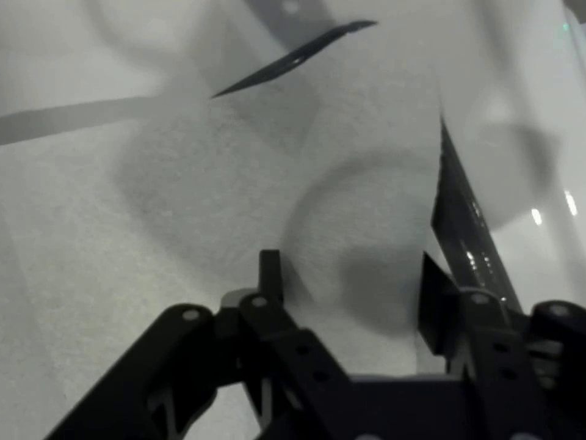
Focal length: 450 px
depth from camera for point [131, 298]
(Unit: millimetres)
Point [131, 298] has a depth from the camera of 187 millimetres.
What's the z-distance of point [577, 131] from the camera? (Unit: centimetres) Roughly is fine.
The z-distance from the camera to point [577, 131] is 16 centimetres.
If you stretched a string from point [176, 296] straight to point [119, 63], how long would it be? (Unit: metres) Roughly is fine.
The segment joining point [176, 296] and point [119, 63] has a length of 0.10 metres.
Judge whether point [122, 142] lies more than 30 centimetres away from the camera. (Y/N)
N.
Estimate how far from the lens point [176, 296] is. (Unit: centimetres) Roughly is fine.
Point [176, 296] is at a depth of 18 centimetres.
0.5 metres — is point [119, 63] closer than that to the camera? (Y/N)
Y.
